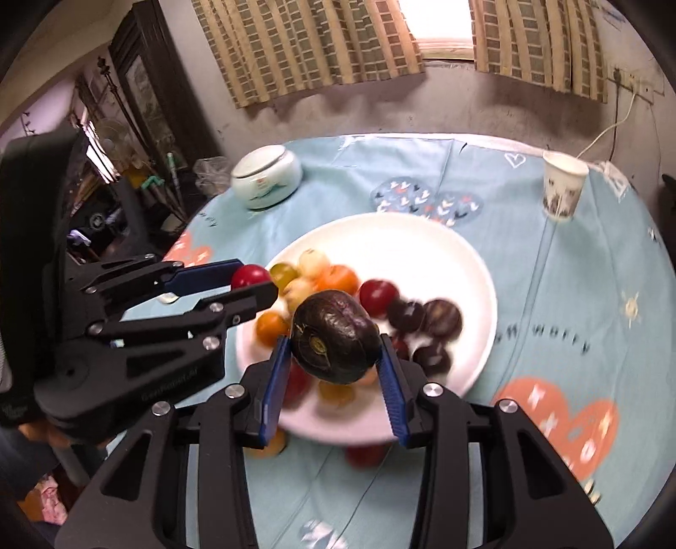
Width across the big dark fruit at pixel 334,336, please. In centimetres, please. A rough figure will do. 4 centimetres
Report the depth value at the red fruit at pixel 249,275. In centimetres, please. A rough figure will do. 16 centimetres
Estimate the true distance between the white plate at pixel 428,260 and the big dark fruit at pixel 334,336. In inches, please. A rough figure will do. 8 inches
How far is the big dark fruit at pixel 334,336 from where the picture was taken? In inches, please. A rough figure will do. 4 inches
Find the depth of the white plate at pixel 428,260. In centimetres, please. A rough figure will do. 27 centimetres
